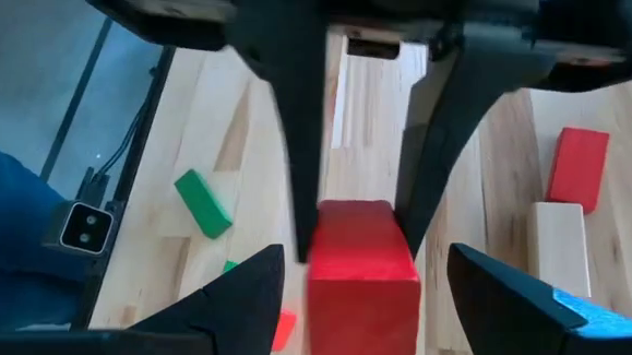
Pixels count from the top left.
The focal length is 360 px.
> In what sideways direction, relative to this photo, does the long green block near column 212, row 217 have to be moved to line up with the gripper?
right
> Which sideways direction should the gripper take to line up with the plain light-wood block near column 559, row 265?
right
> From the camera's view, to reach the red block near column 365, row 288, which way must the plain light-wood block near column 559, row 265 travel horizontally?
left
